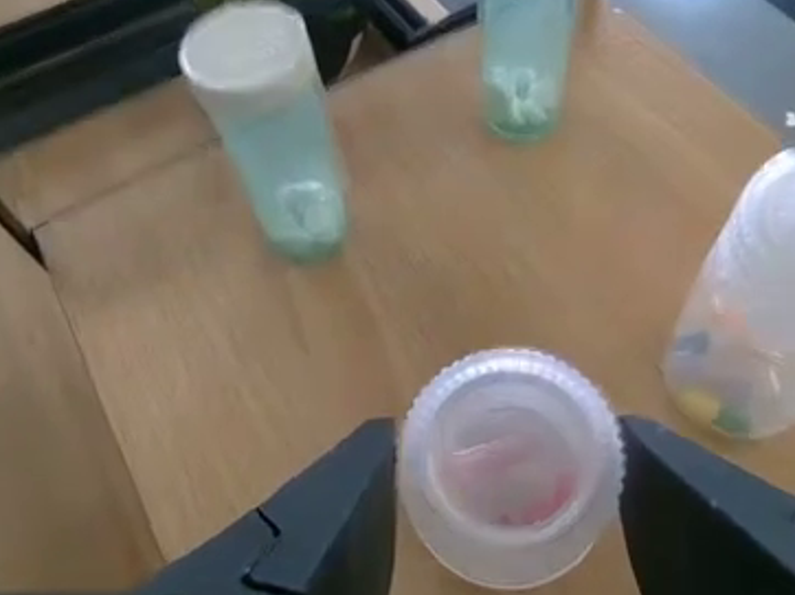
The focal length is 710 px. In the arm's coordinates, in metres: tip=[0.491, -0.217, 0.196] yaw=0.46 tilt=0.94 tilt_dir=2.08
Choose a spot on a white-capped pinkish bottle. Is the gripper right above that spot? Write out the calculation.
White-capped pinkish bottle: pixel (506, 466)
Going straight down, the gripper lands at: (519, 444)
Offset right in the image ≈ -0.003 m
Offset up in the image ≈ -0.008 m
Image right, in the arm's axes = (cos(yaw), sin(yaw)) = (cos(0.46), sin(0.46)) = (0.896, 0.444)
Image up, in the arm's axes = (-sin(yaw), cos(yaw)) = (-0.444, 0.896)
Move = offset right × image right + offset up × image up = -0.003 × (0.896, 0.444) + (-0.008) × (-0.444, 0.896) = (0.001, -0.009) m
Goal = tip + move = (0.491, -0.217) + (0.001, -0.009) = (0.492, -0.226) m
Distance to move = √(0.001² + (-0.009)²) = 0.009 m
Lined up (within 0.02 m)? 0.009 < 0.02, so yes
